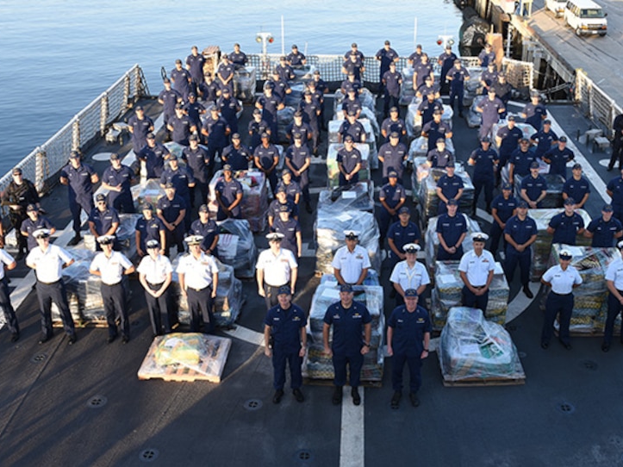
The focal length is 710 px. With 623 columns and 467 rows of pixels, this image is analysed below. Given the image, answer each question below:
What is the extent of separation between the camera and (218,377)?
32.9 ft

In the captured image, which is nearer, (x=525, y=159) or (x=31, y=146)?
(x=525, y=159)

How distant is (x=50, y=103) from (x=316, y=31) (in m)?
23.6

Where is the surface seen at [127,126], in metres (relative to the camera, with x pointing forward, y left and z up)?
(20.30, 5.15, 3.01)

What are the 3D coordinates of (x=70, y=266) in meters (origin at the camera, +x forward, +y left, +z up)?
(11.54, 3.81, -0.53)

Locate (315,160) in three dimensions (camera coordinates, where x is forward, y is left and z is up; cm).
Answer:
(1855, -12, 190)

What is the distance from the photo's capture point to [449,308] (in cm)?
1074

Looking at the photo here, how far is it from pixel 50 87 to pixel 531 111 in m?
30.4

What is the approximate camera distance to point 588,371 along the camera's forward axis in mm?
9988

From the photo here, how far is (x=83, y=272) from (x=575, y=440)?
762cm

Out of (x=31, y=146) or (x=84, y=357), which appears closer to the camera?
(x=84, y=357)

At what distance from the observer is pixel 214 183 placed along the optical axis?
1421cm

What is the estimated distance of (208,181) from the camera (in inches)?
638

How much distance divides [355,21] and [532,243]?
5084cm

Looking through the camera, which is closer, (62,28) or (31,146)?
(31,146)

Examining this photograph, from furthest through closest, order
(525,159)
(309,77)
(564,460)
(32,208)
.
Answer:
(309,77), (525,159), (32,208), (564,460)

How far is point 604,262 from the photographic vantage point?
10596mm

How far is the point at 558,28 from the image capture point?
39455 mm

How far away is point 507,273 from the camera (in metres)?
11.9

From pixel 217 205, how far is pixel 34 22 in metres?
54.0

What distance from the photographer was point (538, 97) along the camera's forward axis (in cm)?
1748

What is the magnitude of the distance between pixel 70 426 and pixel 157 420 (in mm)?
1090

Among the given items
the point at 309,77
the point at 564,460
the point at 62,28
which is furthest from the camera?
the point at 62,28
